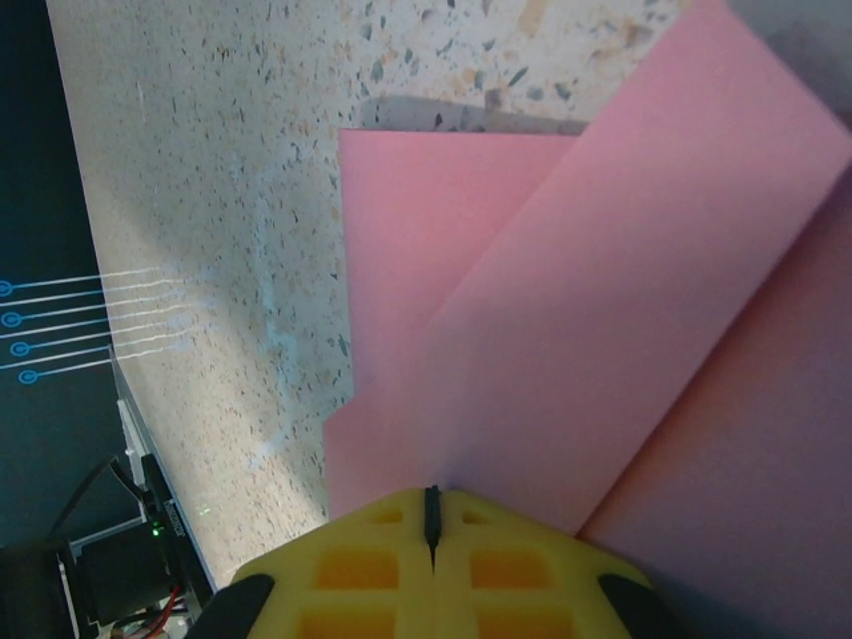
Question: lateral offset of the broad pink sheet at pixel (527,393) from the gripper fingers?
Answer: right: 1.3 centimetres

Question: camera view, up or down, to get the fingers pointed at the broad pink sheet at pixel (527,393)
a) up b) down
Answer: a

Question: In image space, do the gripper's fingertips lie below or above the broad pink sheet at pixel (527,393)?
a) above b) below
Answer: b

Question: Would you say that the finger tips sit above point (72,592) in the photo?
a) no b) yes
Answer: b

